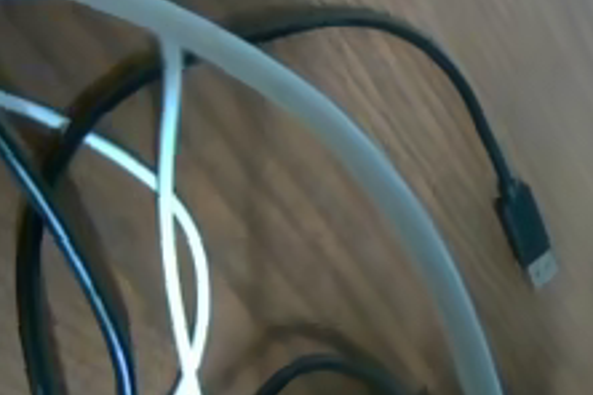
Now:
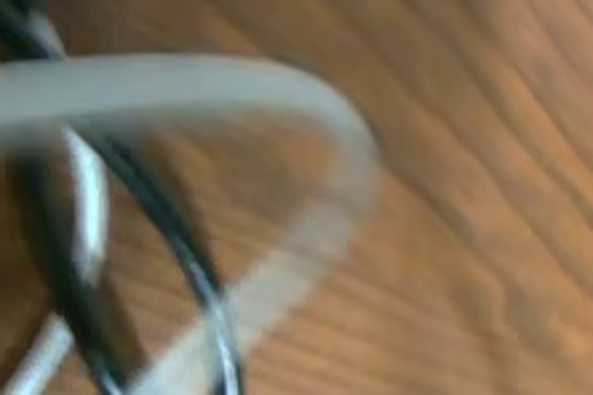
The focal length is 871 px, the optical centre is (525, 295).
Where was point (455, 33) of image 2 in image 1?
[317, 240]
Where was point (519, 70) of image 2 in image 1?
[364, 272]
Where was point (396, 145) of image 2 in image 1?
[263, 306]
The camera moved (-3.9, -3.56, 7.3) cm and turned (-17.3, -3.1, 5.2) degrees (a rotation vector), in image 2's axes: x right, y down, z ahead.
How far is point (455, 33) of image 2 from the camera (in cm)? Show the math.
In image 1: (317, 240)
Lens distortion: small
Corrected for the turn = (317, 240) rotated by (17.3, 3.1, -5.2) degrees = (338, -16)
Shift in x = 338 - 455 = -117 px
Pixels from centre = 338 - 525 = -187 px
Depth = (focal length × move right - pixels from centre × move ahead) / shift = (871 × (-3.9) - (-187) × 7.3) / (-117) = (-3396.9 - (-1365.1)) / (-117) = -2031.8 / (-117) = 17.4 cm
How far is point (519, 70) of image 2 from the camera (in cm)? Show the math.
In image 1: (364, 272)
Lens distortion: small
Corrected for the turn = (364, 272) rotated by (17.3, 3.1, -5.2) degrees = (392, 14)
Shift in x = 392 - 519 = -127 px
Pixels from centre = 392 - 525 = -133 px
Depth = (focal length × move right - pixels from centre × move ahead) / shift = (871 × (-3.9) - (-133) × 7.3) / (-127) = (-3396.9 - (-970.9)) / (-127) = -2426 / (-127) = 19.1 cm
